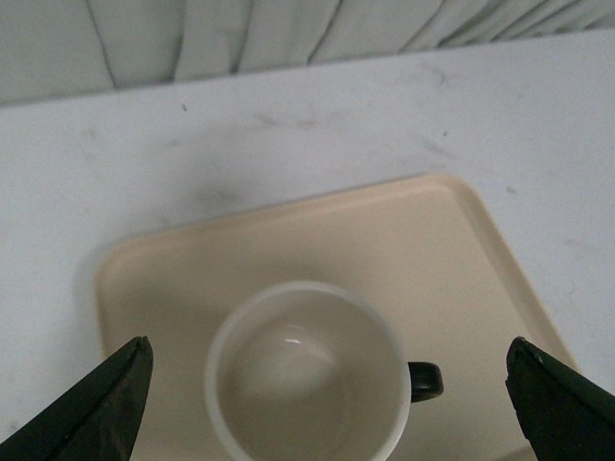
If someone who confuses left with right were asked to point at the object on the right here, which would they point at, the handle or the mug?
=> the mug
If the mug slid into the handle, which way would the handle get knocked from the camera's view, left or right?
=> right
